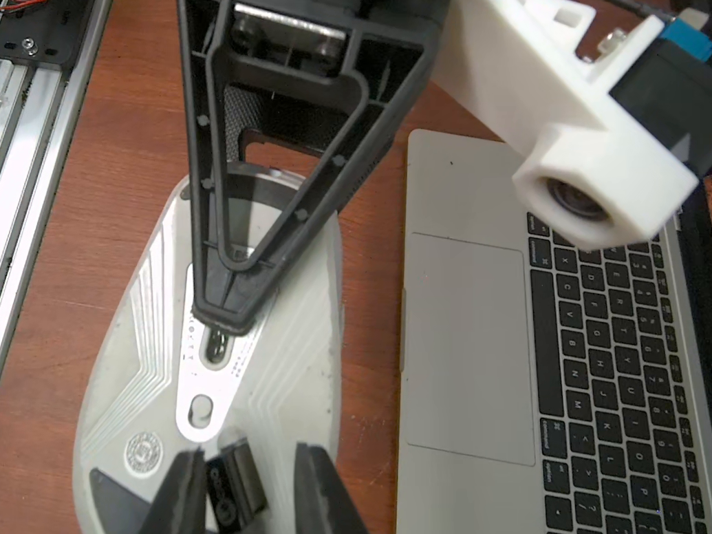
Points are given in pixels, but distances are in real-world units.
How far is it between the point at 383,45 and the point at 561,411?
1.002ft

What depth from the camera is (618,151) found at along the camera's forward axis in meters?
0.138

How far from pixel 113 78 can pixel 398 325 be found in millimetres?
288

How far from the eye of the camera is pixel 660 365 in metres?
0.387

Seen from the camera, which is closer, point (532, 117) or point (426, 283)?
point (532, 117)

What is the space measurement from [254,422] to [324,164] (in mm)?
64

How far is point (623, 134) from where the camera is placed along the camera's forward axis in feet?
0.453

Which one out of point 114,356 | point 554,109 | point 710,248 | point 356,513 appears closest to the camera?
point 356,513

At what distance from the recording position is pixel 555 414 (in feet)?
1.178

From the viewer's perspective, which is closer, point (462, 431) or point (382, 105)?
point (382, 105)

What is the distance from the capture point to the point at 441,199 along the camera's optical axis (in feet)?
1.232

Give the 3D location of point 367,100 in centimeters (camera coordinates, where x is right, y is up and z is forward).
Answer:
(0.2, 4.1, 12.1)

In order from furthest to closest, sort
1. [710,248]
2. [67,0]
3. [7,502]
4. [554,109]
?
[710,248]
[67,0]
[7,502]
[554,109]

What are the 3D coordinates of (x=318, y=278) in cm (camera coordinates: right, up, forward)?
(-1.1, -0.2, 12.9)

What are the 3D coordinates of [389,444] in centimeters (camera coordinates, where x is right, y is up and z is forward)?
(1.7, -10.6, 33.2)

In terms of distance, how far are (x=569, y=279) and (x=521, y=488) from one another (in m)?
0.140

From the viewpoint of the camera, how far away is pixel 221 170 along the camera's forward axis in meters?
0.118

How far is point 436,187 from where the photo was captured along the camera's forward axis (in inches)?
14.84

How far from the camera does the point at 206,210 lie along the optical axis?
11.9 cm

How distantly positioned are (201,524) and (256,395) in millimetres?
36

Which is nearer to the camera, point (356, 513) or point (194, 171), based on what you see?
point (356, 513)

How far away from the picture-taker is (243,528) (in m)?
0.114
